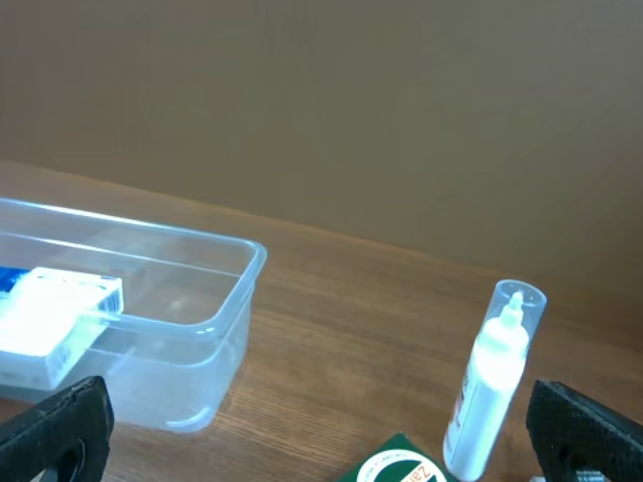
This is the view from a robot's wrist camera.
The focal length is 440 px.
Relative to my fingers, the green box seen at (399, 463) is on my right.
Looking through the wrist camera, the vertical separation between the gripper's forward line and the green box is 16.8 cm down.
The left/right gap between the gripper fingers and the container seen at (167, 351) measures 10.1 cm to the left.
